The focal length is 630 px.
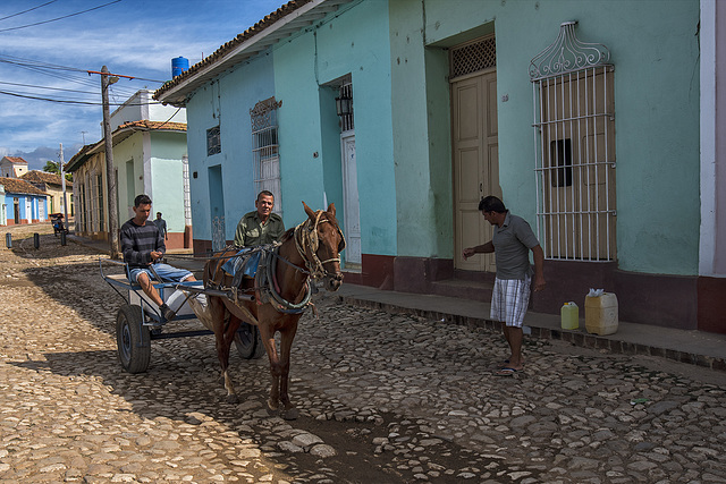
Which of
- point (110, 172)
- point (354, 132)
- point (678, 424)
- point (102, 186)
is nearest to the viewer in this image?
point (678, 424)

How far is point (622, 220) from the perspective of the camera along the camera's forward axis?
6633 mm

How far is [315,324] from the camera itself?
313 inches

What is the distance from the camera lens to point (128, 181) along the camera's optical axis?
2630 cm

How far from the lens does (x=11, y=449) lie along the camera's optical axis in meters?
3.82

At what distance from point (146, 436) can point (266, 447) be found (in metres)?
0.80

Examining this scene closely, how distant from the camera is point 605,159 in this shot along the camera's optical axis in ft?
22.5

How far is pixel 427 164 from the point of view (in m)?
9.09

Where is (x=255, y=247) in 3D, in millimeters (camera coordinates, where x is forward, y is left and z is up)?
(4848, 821, -43)

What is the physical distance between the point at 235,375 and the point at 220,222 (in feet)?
37.1

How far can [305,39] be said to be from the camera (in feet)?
38.9

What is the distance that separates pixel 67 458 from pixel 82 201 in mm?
36577

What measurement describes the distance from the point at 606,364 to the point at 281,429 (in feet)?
9.37

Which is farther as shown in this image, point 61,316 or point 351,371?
point 61,316

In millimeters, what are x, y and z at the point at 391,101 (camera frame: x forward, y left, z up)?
(9719, -444, 2161)

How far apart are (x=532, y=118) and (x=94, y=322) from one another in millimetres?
6333

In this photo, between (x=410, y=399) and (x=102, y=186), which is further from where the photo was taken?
(x=102, y=186)

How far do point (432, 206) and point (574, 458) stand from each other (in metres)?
5.76

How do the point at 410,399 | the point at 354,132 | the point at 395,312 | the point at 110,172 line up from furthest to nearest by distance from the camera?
the point at 110,172, the point at 354,132, the point at 395,312, the point at 410,399

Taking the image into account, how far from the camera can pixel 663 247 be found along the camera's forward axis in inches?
246

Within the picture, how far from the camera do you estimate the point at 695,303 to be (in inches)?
232

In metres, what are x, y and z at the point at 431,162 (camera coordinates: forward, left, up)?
(9.09, -0.99, 1.14)

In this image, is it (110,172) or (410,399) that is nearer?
(410,399)
